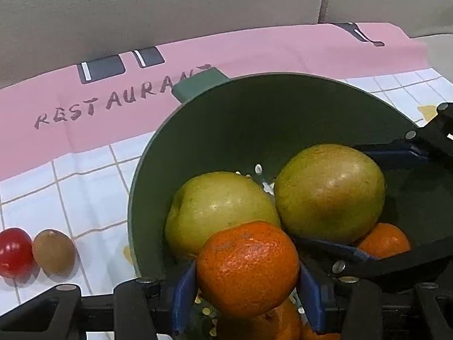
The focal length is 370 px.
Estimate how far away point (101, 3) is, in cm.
30.9
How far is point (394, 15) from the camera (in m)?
0.499
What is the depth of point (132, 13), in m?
0.332
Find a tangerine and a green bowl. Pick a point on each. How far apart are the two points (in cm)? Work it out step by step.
Tangerine: at (247, 265), depth ≈ 13.1 cm
Green bowl: at (242, 123), depth ≈ 23.0 cm
Difference in the image plane ≈ 6.6 cm
Depth difference = 23.0 − 13.1 = 9.9 cm
Straight-line distance = √(difference in the image plane² + depth difference²) = √(6.6² + 9.9²) = 11.9 cm
